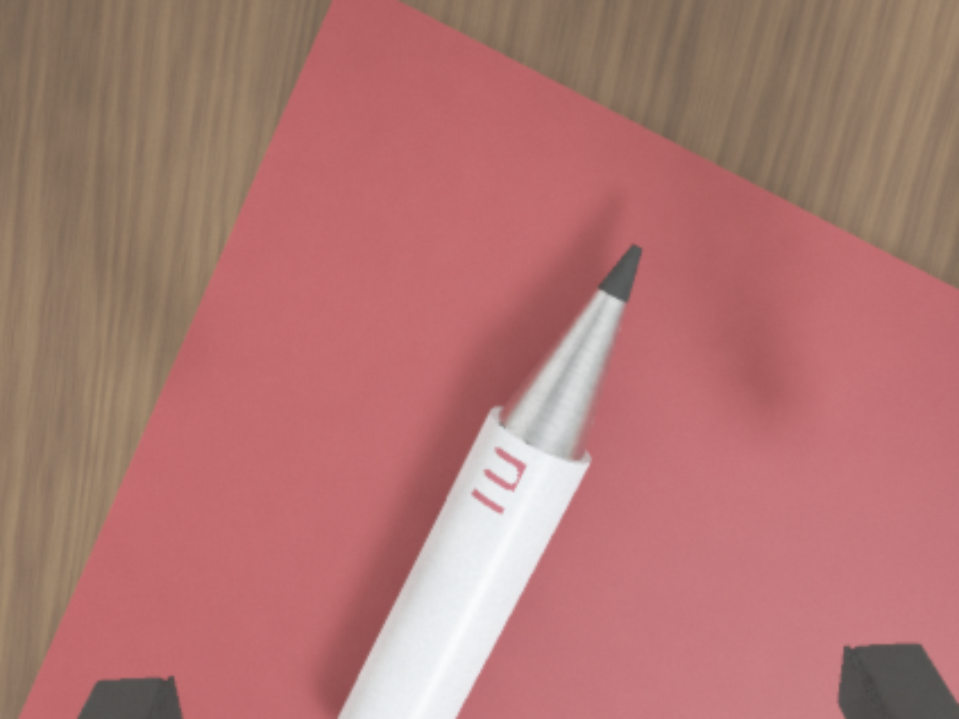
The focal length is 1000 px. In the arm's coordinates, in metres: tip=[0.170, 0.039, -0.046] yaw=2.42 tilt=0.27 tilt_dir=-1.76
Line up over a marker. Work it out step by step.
Marker: at (481, 547)
Going straight down, the gripper lands at: (540, 567)
Error right in the image ≈ -0.008 m
Error up in the image ≈ 0.010 m
Image right, in the arm's axes = (cos(yaw), sin(yaw)) = (cos(2.42), sin(2.42)) = (-0.751, 0.661)
Image up, in the arm's axes = (-sin(yaw), cos(yaw)) = (-0.661, -0.751)
Move = error right · image right + error up · image up = -0.008 · (-0.751, 0.661) + 0.010 · (-0.661, -0.751) = (-0.001, -0.013) m
New position = tip + move = (0.170, 0.039) + (-0.001, -0.013) = (0.169, 0.026) m
Distance to move = √((-0.001)² + (-0.013)²) = 0.013 m
Lined up already (within 0.02 m)? 0.013 < 0.02, so yes
